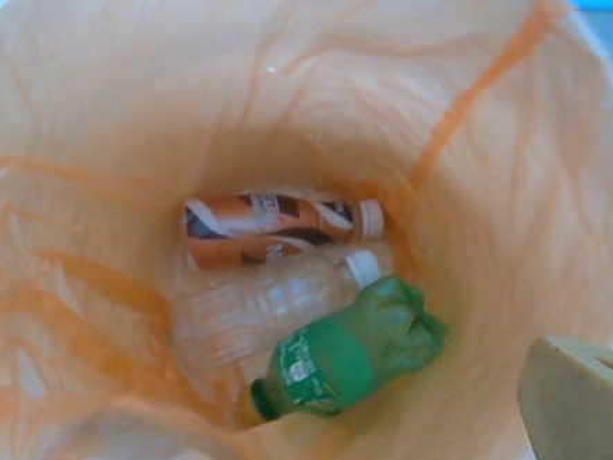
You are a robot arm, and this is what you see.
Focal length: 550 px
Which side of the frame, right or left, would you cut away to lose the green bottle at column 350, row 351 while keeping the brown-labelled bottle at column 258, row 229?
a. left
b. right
b
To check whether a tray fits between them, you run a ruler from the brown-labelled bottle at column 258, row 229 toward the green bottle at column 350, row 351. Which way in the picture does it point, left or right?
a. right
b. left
a
